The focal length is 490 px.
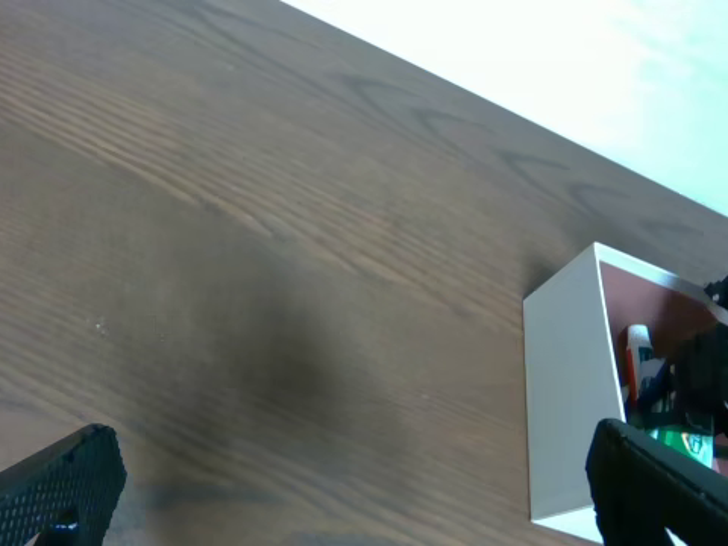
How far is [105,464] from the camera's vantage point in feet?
0.292

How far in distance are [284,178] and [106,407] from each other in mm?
237

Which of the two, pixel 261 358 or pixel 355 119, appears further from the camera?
pixel 355 119

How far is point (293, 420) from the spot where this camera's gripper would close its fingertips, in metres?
0.235

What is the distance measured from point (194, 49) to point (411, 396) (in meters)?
0.398

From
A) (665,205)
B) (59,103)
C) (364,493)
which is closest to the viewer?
(364,493)

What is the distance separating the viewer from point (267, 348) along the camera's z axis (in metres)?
0.339

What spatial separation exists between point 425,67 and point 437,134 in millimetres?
122

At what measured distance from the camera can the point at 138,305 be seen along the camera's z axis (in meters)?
0.322

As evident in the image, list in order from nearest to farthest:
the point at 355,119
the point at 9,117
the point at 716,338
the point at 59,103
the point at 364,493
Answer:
the point at 364,493 → the point at 716,338 → the point at 9,117 → the point at 59,103 → the point at 355,119

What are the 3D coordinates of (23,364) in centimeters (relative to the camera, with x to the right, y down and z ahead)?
(-19.9, 5.4, 27.8)

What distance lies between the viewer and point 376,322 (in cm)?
38.4

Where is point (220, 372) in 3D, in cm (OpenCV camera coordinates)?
(-9.4, 6.5, 31.8)

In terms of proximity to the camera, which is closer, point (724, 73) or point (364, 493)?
point (364, 493)

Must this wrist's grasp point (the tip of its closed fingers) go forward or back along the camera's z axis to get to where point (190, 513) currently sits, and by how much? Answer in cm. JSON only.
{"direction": "forward", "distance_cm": 17.3}

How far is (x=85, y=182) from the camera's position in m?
0.360

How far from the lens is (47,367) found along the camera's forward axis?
0.282 m

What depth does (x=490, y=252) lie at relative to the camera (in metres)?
0.477

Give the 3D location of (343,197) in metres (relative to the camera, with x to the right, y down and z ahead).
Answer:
(-0.019, -0.068, 0.447)

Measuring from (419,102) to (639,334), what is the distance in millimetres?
337

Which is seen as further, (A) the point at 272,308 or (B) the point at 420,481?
(A) the point at 272,308

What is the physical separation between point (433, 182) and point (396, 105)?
0.115 metres

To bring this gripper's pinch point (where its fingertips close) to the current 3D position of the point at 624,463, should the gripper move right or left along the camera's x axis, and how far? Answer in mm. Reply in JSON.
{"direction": "right", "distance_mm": 45}

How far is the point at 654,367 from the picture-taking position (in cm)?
40.2

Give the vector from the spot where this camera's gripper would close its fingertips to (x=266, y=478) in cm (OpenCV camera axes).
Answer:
(-5.4, 9.0, 19.8)

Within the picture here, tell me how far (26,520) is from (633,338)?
462mm

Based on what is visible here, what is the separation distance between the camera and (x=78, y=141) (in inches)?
14.83
